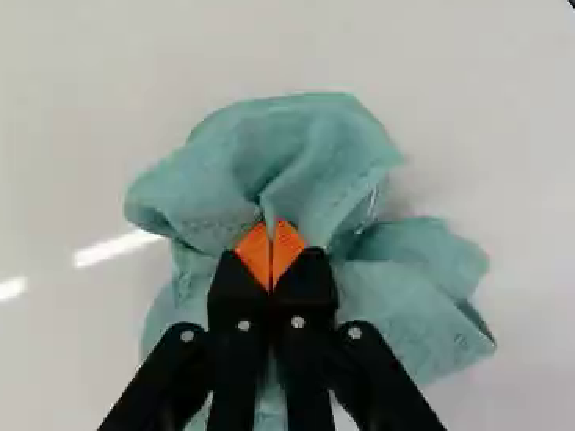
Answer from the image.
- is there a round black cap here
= nope
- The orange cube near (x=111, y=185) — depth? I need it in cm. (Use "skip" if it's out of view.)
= skip
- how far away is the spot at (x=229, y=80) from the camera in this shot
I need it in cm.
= 24.7
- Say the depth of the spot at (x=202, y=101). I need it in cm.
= 24.8
